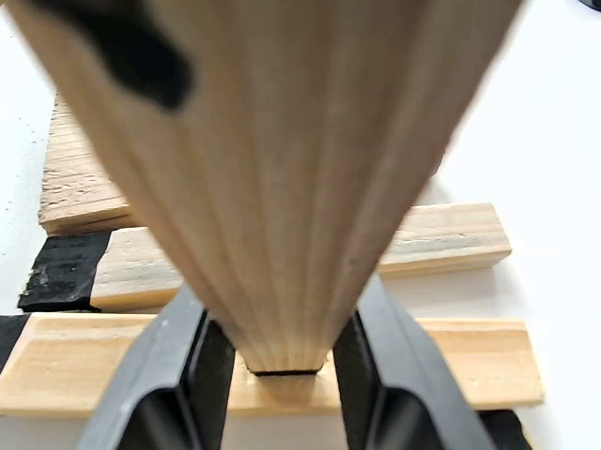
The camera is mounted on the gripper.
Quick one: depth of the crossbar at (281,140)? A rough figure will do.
about 0.03 m

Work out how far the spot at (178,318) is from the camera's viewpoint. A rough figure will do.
about 0.07 m

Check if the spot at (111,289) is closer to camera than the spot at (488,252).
yes

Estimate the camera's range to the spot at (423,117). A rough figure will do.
about 0.03 m

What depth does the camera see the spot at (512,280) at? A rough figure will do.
about 0.14 m

